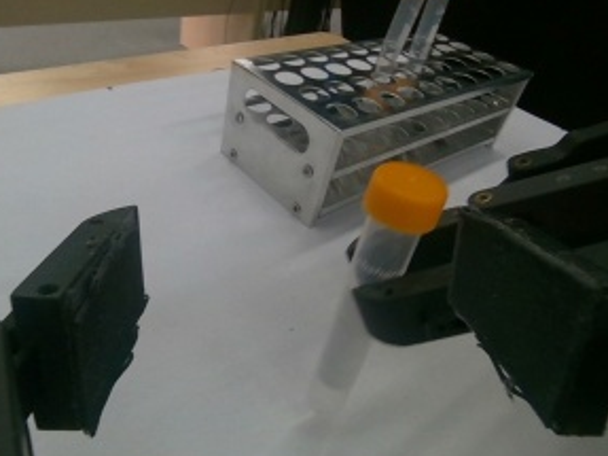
**I'm about to grab the orange cap at pixel (403,202). How wide is it? Tell me briefly.**
Approximately 2.1 centimetres.

**What's the camera depth reading for the orange cap at pixel (403,202)? Tell me briefly.**
Around 12.2 centimetres.

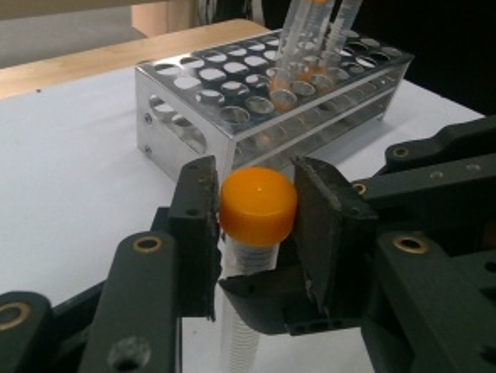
**What's the camera depth reading for the orange cap at pixel (258,194)? Tell me briefly.**
Around 9.0 centimetres.

